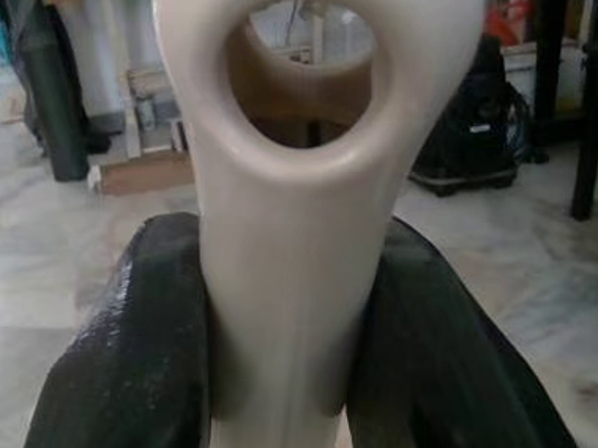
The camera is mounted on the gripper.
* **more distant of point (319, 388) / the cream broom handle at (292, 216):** Point (319, 388)
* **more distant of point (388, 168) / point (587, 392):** Point (587, 392)
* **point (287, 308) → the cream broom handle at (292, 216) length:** 12 millimetres
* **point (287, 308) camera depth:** 71 millimetres
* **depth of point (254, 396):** 80 millimetres
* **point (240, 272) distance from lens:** 69 millimetres
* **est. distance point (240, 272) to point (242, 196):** 9 millimetres
